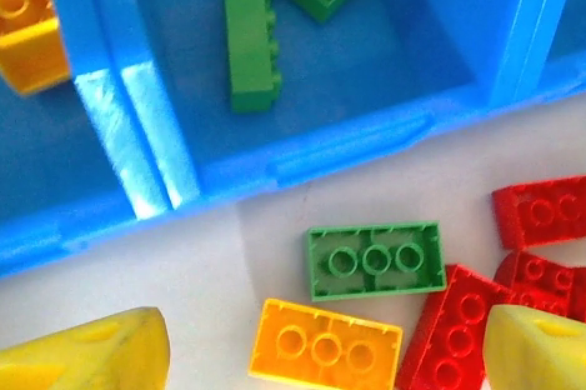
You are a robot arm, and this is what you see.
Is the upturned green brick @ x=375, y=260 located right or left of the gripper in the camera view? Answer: Right
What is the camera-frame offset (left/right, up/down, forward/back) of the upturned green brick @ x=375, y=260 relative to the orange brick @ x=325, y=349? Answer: Right: 2.4cm, up: 3.5cm, forward: 1.7cm
